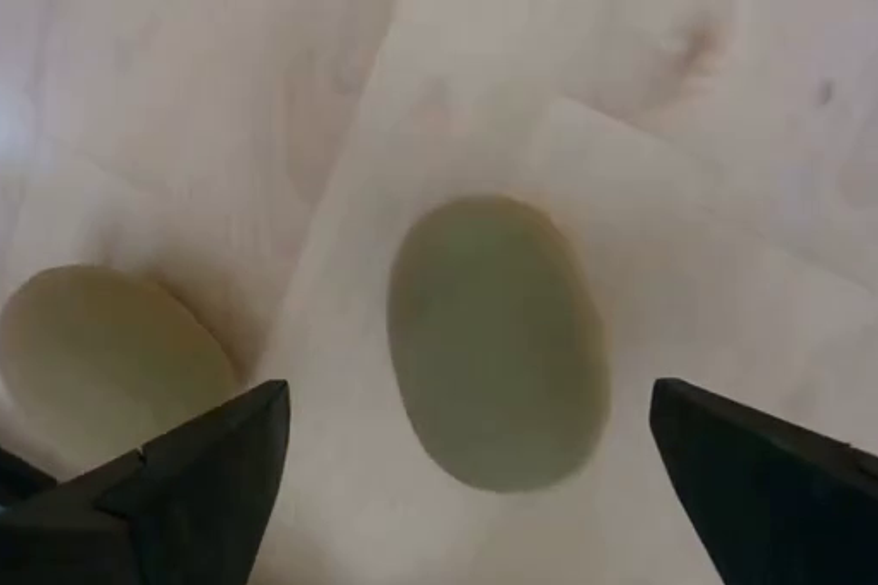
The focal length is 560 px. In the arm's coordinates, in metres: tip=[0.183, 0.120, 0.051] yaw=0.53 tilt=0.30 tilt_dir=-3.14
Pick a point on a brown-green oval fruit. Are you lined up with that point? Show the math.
Brown-green oval fruit: pixel (114, 364)
Where the gripper would land: (483, 369)
Gap right in the image ≈ -0.108 m
Gap up in the image ≈ -0.009 m
Image right, in the arm's axes = (cos(yaw), sin(yaw)) = (cos(0.53), sin(0.53)) = (0.863, 0.506)
Image up, in the arm's axes = (-sin(yaw), cos(yaw)) = (-0.506, 0.863)
Move = gap right × image right + gap up × image up = -0.108 × (0.863, 0.506) + (-0.009) × (-0.506, 0.863) = (-0.089, -0.062) m
New position = tip + move = (0.183, 0.120) + (-0.089, -0.062) = (0.094, 0.058) m
Length of the move = √((-0.089)² + (-0.062)²) = 0.108 m
Lined up (within 0.02 m)? 0.108 ≥ 0.02, so no
